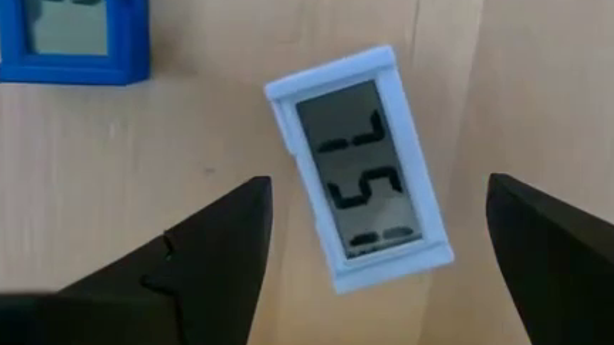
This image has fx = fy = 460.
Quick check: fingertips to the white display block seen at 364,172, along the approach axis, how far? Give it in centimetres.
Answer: 1.6 cm
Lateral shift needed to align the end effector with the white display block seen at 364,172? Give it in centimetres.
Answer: Left 0.4 cm
